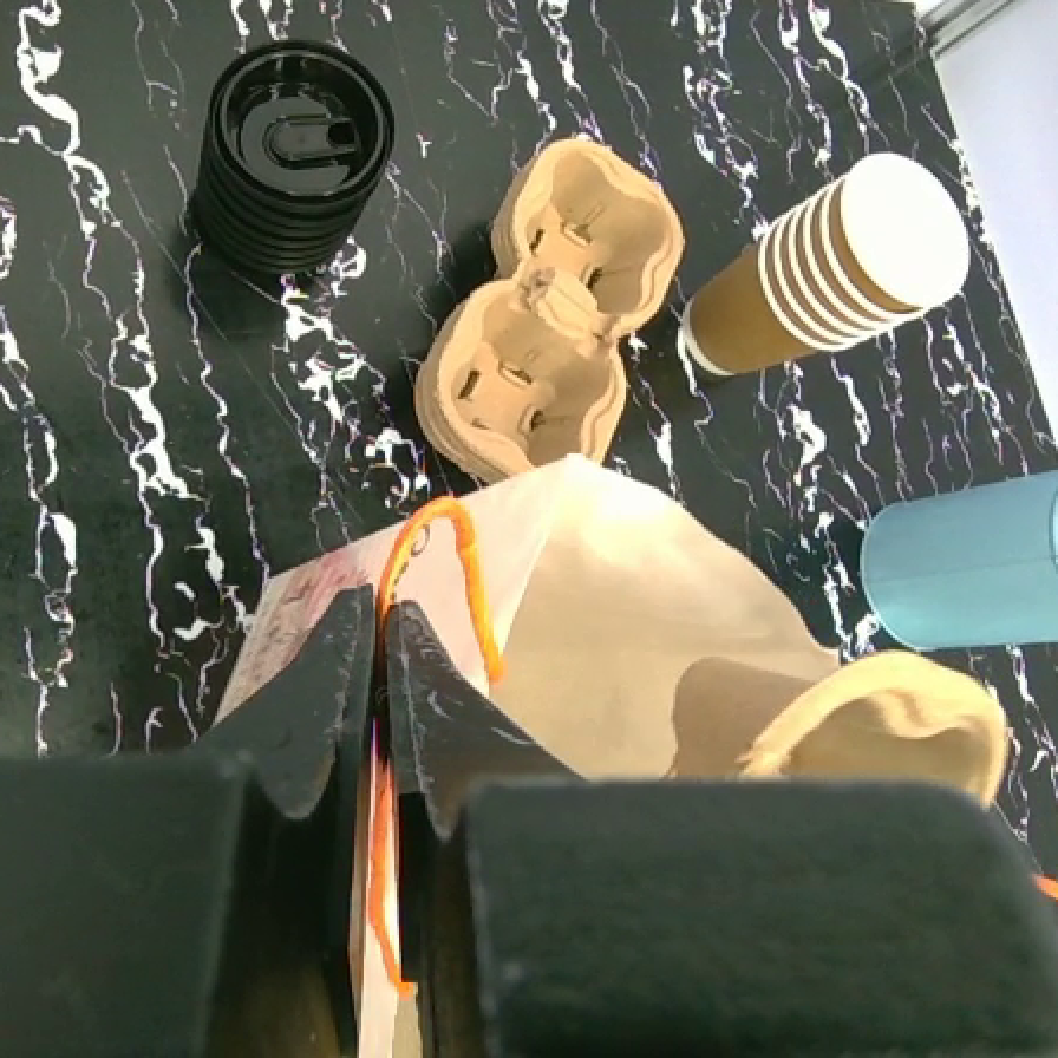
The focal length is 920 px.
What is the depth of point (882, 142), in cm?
73.7
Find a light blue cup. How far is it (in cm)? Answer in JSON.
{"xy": [995, 563], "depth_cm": 54.9}
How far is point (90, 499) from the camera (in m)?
0.46
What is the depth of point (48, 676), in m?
0.44
